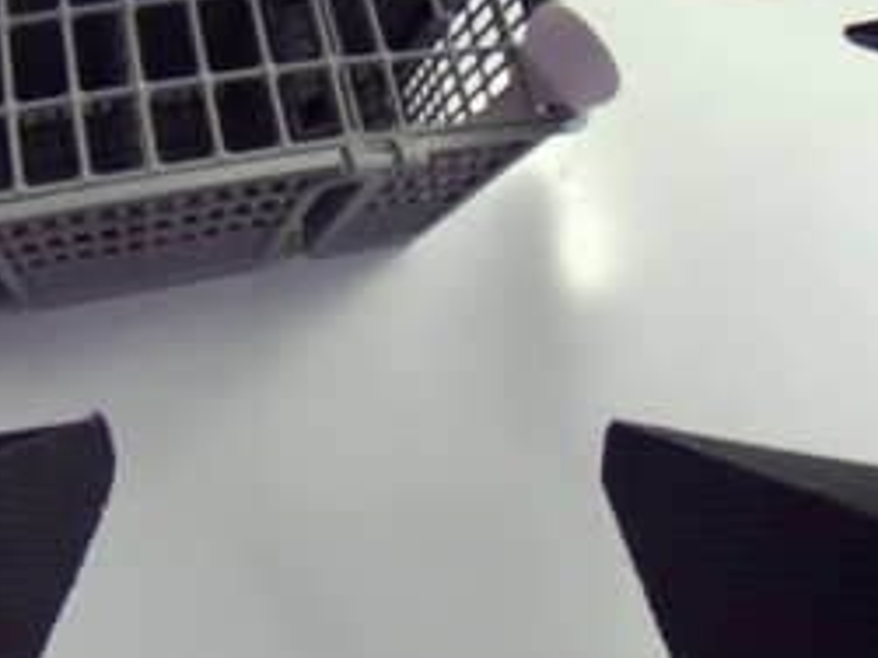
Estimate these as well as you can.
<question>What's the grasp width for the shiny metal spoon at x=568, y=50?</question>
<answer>I'd say 2.6 cm.</answer>
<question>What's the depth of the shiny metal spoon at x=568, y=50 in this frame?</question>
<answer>It's roughly 17.2 cm from the lens.</answer>
